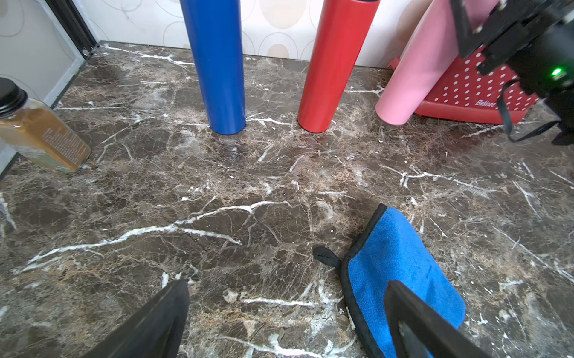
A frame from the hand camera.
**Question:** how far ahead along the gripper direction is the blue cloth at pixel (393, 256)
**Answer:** 9.9 cm

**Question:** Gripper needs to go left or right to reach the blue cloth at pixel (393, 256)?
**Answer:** right

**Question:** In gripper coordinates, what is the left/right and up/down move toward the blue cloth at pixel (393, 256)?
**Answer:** 12.0 cm to the right / 8.4 cm down

